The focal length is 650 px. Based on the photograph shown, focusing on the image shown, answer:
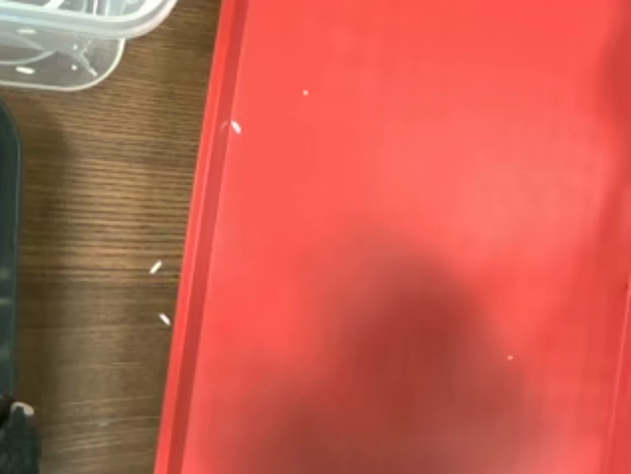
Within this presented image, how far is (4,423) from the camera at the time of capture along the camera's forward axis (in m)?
0.091

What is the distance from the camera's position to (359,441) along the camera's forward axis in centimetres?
32.5

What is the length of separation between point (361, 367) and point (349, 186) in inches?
3.52

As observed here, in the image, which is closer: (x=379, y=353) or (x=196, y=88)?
(x=196, y=88)

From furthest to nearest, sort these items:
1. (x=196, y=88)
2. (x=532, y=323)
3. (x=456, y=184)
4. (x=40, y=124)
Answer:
(x=532, y=323) → (x=456, y=184) → (x=196, y=88) → (x=40, y=124)

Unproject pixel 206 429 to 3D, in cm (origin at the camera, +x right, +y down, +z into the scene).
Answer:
(-4.8, 8.4, 29.1)

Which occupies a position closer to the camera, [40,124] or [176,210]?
[40,124]

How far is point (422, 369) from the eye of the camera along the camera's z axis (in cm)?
33.7

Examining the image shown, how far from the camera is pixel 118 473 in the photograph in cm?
28.0

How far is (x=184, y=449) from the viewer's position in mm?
287

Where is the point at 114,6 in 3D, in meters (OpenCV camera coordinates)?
(-0.080, -0.092, 0.257)

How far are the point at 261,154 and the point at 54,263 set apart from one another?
0.097m

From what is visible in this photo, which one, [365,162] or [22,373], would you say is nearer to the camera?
[22,373]

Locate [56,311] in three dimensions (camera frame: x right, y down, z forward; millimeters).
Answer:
(-103, 29, 264)

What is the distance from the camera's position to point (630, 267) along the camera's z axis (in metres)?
0.395

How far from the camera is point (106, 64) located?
10.33 inches

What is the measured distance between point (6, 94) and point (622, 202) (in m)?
0.339

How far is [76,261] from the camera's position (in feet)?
0.873

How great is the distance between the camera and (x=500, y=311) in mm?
356

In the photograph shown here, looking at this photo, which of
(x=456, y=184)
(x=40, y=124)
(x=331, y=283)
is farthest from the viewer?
(x=456, y=184)

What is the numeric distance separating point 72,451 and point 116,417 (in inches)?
0.81

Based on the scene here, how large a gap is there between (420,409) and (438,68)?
17.6 cm

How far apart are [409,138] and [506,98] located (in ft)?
0.220
